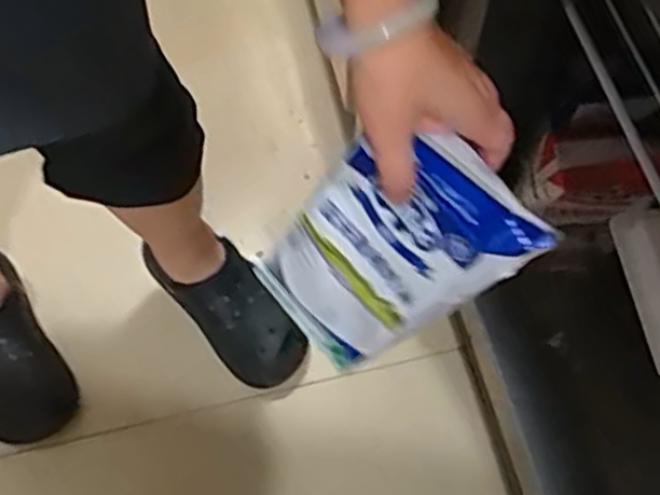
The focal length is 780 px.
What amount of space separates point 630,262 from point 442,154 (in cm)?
15.4

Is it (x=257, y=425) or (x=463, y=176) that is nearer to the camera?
(x=463, y=176)

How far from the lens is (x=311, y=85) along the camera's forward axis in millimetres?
1137

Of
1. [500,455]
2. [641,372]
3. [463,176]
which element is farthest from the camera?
[500,455]

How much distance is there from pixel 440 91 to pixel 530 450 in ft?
1.407

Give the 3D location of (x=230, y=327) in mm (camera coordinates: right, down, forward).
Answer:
(-116, 93, 923)

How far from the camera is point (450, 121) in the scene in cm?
40.8

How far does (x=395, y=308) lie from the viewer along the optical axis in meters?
0.481

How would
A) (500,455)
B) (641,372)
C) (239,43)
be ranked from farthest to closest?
(239,43)
(500,455)
(641,372)

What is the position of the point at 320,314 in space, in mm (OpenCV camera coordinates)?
(-6, 45, 526)

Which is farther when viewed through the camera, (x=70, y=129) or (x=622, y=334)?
(x=622, y=334)

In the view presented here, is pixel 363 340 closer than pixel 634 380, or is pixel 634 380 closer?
pixel 363 340

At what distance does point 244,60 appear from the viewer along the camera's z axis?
1142 mm

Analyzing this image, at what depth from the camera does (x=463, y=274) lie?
438mm

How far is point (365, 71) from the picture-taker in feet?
1.305

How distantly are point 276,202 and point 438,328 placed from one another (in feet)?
0.941

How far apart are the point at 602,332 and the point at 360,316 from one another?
356mm

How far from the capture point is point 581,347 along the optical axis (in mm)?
766

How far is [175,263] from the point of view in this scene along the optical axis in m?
0.860

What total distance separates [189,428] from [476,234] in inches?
26.42

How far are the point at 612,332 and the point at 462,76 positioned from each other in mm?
442

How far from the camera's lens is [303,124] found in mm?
1121

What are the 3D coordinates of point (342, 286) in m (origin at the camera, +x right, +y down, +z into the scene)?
(0.008, 0.024, 0.499)
